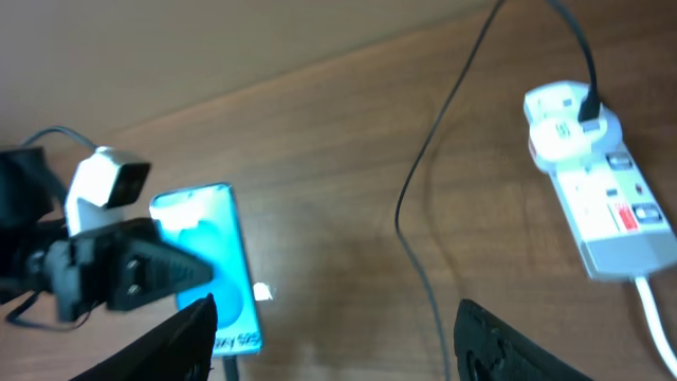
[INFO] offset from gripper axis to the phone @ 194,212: left: 11.6 cm / down: 6.1 cm
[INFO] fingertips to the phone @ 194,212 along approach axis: 17.3 cm
